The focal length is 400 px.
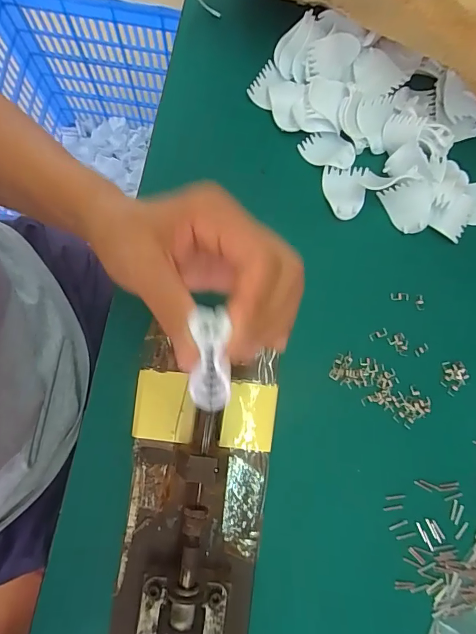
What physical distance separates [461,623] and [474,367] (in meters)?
0.195

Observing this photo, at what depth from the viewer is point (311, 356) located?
0.333 meters

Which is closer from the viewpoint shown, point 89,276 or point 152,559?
point 152,559

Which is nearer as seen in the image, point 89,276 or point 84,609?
point 84,609

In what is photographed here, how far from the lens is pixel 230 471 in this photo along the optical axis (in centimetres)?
30.6

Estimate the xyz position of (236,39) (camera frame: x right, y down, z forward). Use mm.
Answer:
(-2, -261, 377)

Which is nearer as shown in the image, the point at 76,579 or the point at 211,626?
the point at 211,626

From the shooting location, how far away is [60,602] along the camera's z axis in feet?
1.055

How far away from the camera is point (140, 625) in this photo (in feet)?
0.865

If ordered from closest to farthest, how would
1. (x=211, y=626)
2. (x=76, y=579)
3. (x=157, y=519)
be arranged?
(x=211, y=626) → (x=157, y=519) → (x=76, y=579)

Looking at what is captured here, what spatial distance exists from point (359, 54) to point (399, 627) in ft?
1.532

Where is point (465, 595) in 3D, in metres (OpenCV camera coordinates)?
(0.174, 0.213, 0.307)

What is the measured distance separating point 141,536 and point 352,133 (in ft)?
1.200

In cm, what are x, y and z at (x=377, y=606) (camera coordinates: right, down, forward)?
(10.6, 22.0, 30.4)

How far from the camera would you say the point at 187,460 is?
259mm

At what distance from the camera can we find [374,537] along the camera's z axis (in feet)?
1.026

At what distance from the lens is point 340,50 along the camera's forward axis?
0.349 m

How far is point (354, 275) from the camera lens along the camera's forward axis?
0.347 metres

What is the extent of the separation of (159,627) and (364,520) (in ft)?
0.542

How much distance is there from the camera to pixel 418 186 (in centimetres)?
33.1

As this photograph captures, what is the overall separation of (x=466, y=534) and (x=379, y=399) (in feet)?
0.402

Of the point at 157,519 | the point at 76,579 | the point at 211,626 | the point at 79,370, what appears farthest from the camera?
the point at 79,370

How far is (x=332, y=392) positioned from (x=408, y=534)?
12.2 centimetres
